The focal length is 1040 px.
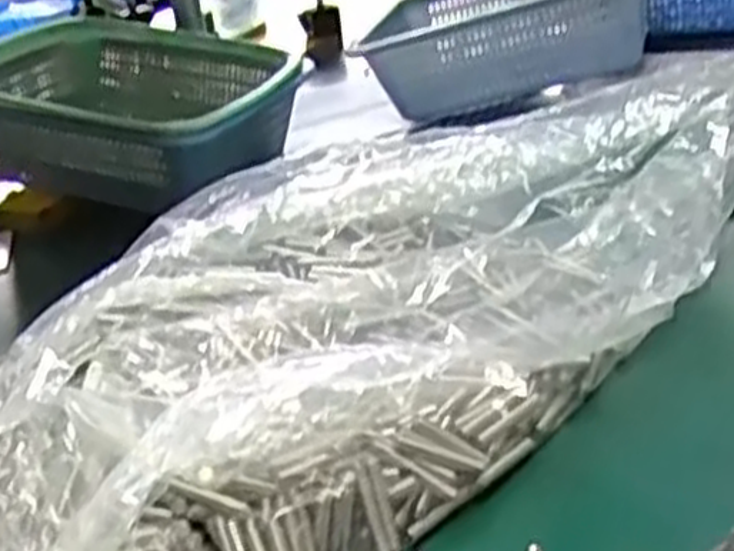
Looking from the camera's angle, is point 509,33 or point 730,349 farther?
point 509,33

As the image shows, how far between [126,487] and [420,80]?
736 mm

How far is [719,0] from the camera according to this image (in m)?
1.213

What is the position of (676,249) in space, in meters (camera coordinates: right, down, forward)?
(0.180, -0.015, 0.609)

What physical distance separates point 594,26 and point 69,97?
569 mm

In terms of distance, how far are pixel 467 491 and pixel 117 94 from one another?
2.510 feet

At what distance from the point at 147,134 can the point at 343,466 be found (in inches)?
17.89

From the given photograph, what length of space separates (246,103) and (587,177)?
1.174 ft

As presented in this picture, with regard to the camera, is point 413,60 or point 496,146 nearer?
point 496,146

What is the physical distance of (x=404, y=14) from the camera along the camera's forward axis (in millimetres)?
1224

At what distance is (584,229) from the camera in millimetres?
652

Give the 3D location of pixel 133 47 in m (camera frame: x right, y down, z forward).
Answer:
(-0.248, -0.242, 1.102)

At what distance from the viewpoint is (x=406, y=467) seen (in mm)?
506

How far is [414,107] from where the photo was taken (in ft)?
3.580

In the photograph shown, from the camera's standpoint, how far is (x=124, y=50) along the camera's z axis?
110.8cm

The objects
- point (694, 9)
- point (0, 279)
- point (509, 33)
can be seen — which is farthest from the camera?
point (694, 9)

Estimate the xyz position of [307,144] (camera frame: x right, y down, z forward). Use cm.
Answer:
(-6.3, -13.9, 111.2)

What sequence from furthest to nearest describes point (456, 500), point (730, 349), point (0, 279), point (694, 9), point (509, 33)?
point (694, 9) → point (509, 33) → point (0, 279) → point (730, 349) → point (456, 500)

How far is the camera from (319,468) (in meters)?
0.490

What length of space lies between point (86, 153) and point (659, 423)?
55.0 centimetres

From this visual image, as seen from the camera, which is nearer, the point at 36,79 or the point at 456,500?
the point at 456,500

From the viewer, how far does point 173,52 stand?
1.092 meters

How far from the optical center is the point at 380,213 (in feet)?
2.195
